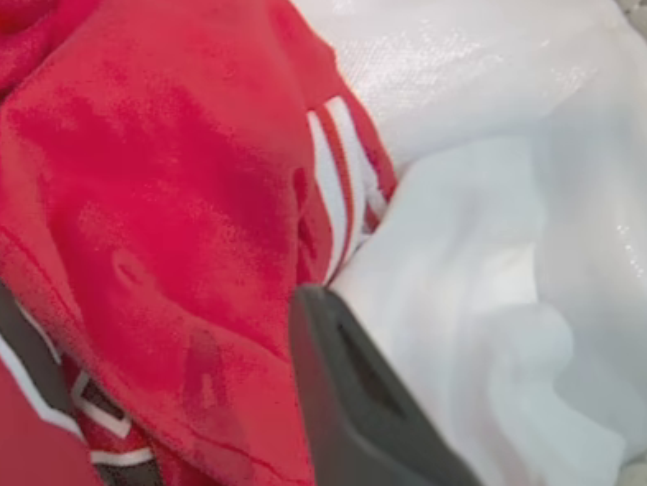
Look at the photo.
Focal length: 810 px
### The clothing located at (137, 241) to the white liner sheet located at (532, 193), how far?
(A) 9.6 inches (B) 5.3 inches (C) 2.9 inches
(B) 5.3 inches

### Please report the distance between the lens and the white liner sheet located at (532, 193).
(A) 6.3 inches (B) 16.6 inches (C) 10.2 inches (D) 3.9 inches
(C) 10.2 inches

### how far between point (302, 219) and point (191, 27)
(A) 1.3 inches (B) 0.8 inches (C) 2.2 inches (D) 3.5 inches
(C) 2.2 inches

